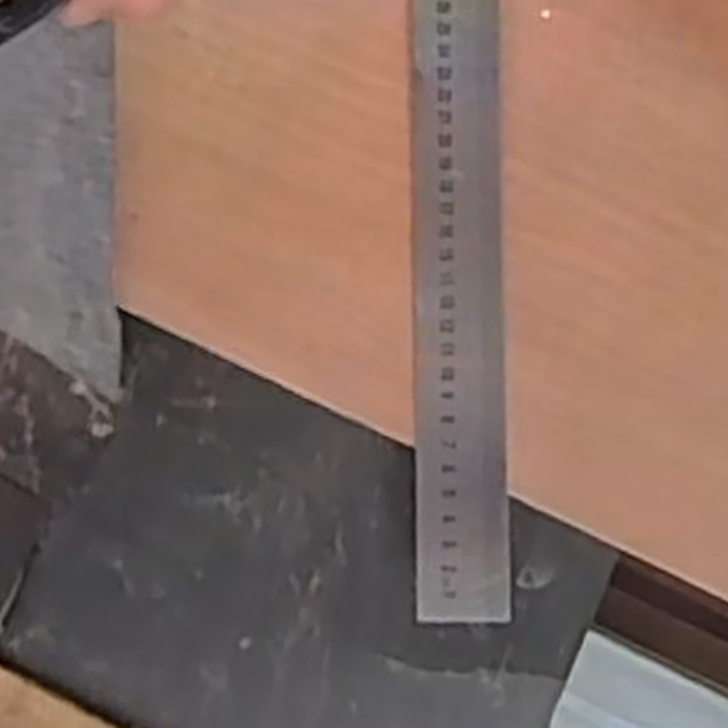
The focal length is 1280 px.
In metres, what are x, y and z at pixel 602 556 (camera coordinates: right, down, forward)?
(0.101, 0.080, 0.543)

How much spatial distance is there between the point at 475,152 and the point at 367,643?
8.36 inches

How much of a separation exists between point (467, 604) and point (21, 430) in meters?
0.20

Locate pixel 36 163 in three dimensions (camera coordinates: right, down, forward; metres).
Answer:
(-0.132, -0.081, 0.517)

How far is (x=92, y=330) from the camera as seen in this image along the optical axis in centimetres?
53.4

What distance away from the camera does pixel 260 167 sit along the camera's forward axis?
1.822 ft

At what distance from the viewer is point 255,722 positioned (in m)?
0.54

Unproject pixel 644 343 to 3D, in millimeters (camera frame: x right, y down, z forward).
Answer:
(118, -9, 536)

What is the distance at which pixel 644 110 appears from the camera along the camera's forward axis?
55.0 centimetres

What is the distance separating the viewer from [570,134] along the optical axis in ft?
1.80

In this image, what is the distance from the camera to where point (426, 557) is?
526mm

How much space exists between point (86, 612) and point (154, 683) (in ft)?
0.14

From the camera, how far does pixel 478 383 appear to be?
0.54 m

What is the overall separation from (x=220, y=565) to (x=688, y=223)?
246mm

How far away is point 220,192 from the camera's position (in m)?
0.55

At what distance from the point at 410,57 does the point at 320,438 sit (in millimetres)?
171

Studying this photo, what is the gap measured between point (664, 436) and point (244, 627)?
192 millimetres

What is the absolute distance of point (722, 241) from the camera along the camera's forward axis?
53.8 centimetres
